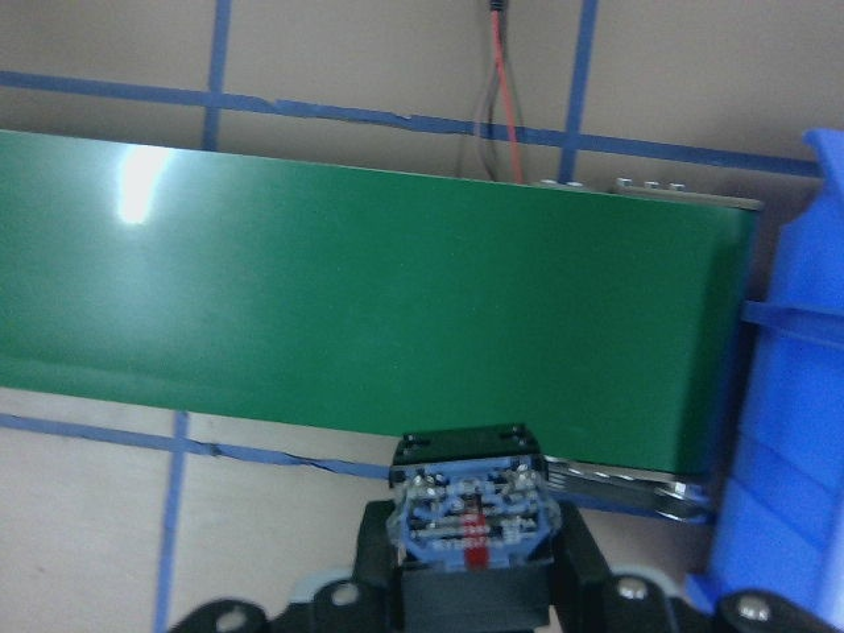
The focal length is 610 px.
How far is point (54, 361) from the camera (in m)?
0.36
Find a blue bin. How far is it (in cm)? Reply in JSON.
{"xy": [781, 526], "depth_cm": 33.5}
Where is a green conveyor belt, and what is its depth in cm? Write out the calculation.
Pixel: (300, 293)
Edge pixels: (348, 429), (377, 172)
Apparent span = √((377 − 348)² + (429 − 172)²) = 259 px
Physical span ≈ 14.4 cm
Distance = focal length × physical span / apparent span = 610 × 14.4 / 259 = 33.9 cm
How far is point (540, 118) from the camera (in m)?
0.39
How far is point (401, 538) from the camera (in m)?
0.14
